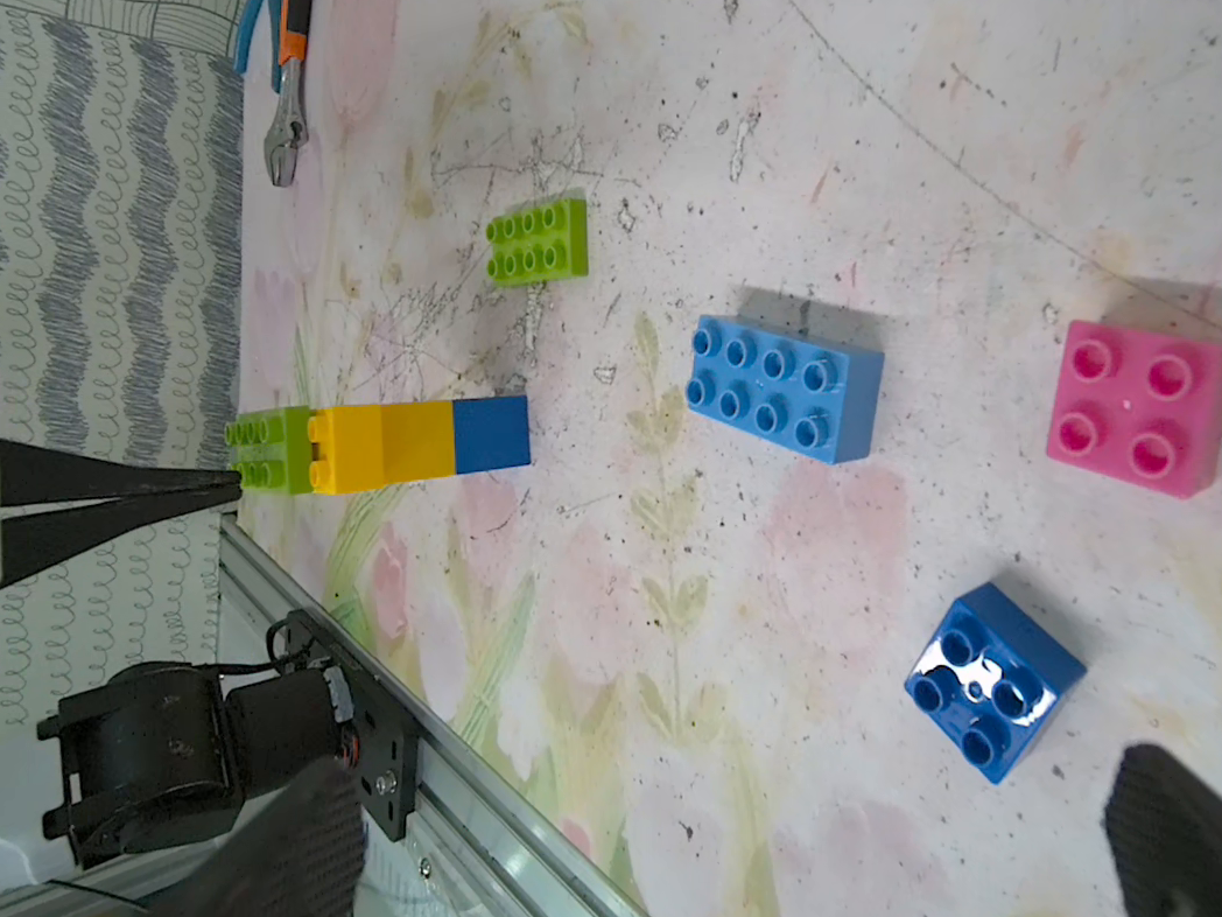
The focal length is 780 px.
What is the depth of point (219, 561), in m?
0.751
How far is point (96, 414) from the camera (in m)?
0.662
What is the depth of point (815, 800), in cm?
26.2
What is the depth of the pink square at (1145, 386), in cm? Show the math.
Real size ≈ 3.1 cm
Opposite edges: (1129, 482), (1155, 334)
Size in pixels = √((1155 − 1129)² + (482 − 334)²) = 150 px
Distance = focal length × real size / size in pixels = 780 × 3.1 / 150 = 16.1 cm
